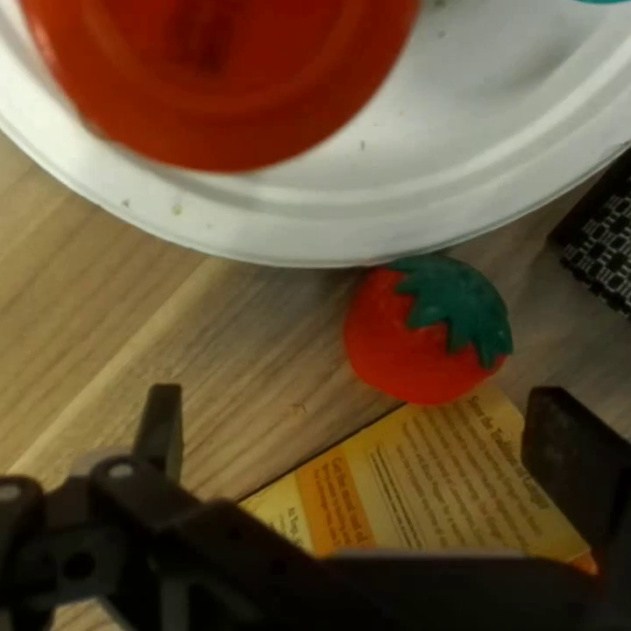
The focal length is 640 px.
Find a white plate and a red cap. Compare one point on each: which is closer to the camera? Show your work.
White plate: pixel (533, 81), depth ≈ 17.1 cm
Red cap: pixel (214, 81), depth ≈ 6.9 cm
Comparison: 6.9 < 17.1
Answer: red cap
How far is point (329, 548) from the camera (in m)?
0.200
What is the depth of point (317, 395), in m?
0.225
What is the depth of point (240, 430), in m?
0.230
